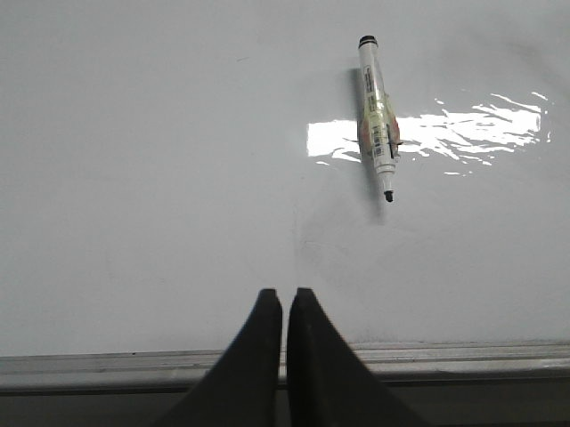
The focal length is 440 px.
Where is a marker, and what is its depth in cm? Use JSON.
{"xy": [378, 126], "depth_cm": 31.8}
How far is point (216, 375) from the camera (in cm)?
7.4
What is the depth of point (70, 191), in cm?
32.4
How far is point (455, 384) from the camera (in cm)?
28.1
